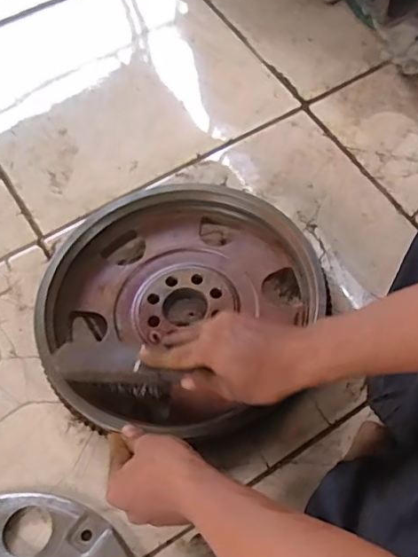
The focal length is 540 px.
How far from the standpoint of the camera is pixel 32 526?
54.8cm

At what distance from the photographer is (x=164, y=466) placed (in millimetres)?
425

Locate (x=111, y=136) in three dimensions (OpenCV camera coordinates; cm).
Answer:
(-12.3, -18.5, 80.0)

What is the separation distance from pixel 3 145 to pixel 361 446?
2.057ft

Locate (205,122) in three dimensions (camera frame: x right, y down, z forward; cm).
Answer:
(0.3, -21.2, 80.9)

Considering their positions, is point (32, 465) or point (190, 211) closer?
point (32, 465)

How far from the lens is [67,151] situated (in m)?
0.801

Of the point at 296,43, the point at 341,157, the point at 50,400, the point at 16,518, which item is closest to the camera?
the point at 16,518

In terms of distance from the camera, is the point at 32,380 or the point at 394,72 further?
the point at 394,72

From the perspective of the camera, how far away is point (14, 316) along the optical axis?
26.92 inches

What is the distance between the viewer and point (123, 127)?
80.7cm

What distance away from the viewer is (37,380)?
630 millimetres

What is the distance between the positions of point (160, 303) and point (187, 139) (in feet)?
0.900

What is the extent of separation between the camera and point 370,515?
38.4cm

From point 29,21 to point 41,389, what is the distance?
0.620m

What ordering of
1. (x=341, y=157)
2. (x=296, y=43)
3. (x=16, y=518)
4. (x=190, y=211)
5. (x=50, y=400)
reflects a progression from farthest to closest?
(x=296, y=43), (x=341, y=157), (x=190, y=211), (x=50, y=400), (x=16, y=518)

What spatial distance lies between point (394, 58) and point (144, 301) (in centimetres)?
50.9

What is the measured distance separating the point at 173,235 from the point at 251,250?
9.7 centimetres

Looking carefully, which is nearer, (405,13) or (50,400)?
(50,400)

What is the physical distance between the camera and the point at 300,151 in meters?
0.765

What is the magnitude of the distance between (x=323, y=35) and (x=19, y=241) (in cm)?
54.7

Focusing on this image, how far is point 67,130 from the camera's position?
2.666 feet

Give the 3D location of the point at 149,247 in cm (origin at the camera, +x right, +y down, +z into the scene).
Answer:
(-6.5, -3.1, 67.9)
